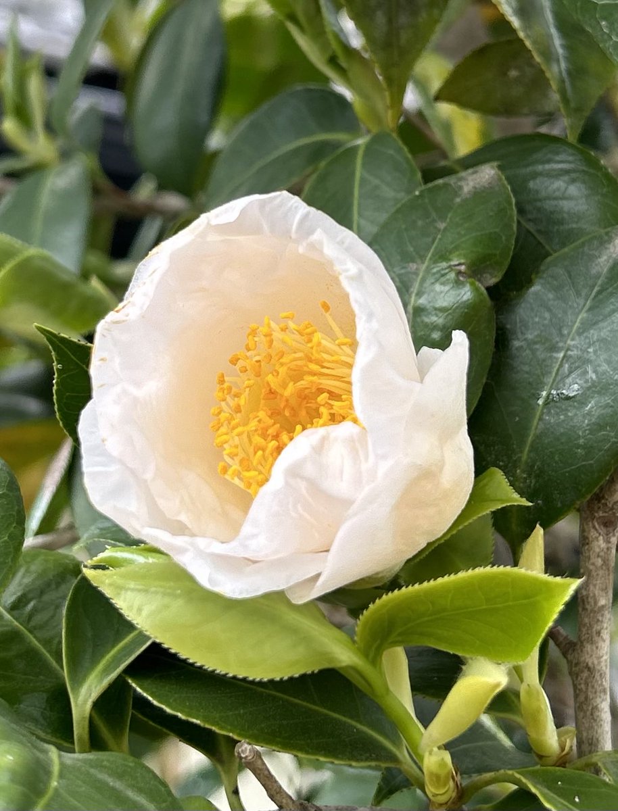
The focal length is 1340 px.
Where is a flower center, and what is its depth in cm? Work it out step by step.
Pixel: (280, 394)
Endpoints: (220, 474), (333, 320)
Apparent span = √((333 − 220)² + (474 − 320)²) = 191 px
Physical span ≈ 3.8 cm
Distance = focal length × physical span ÷ apparent span = 1340 × 3.8 ÷ 191 = 26.7 cm
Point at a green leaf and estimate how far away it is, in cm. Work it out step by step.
Pixel: (223, 623)
Endpoints: (86, 576), (357, 661)
Apparent span = √((357 − 86)² + (661 − 576)²) = 284 px
Physical span ≈ 5.1 cm
Distance = focal length × physical span ÷ apparent span = 1340 × 5.1 ÷ 284 = 24.1 cm
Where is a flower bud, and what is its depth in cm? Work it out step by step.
Pixel: (466, 701)
Endpoints: (423, 751), (497, 664)
Apparent span = √((497 − 423)² + (751 − 664)²) = 114 px
Physical span ≈ 2.0 cm
Distance = focal length × physical span ÷ apparent span = 1340 × 2.0 ÷ 114 = 23.5 cm
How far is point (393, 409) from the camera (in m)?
0.224
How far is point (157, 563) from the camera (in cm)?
24.5
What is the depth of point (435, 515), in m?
0.238
